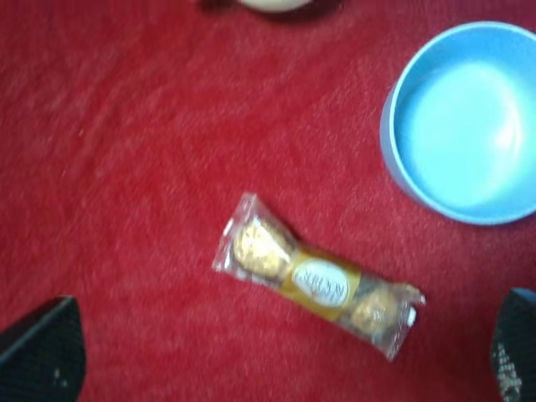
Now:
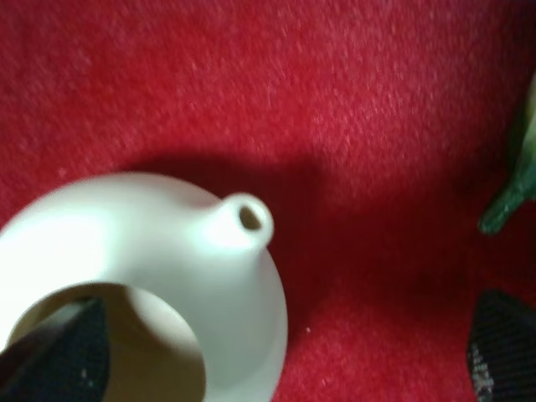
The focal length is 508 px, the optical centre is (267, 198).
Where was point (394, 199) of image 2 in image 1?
out of view
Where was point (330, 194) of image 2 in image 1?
out of view
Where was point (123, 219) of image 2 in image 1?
out of view
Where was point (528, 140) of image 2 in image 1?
out of view
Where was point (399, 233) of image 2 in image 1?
out of view
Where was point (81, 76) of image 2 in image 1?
out of view
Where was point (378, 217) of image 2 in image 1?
out of view
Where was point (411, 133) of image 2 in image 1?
out of view
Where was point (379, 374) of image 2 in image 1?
[366, 46]
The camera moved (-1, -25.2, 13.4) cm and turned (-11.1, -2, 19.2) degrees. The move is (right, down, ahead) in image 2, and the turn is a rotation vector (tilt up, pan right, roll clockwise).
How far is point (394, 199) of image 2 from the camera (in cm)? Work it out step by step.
Same point in image 1: out of view, so can't triangulate
Estimated depth: about 17.6 cm
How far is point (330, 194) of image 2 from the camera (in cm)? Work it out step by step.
Same point in image 1: out of view, so can't triangulate
Estimated depth: about 17.6 cm
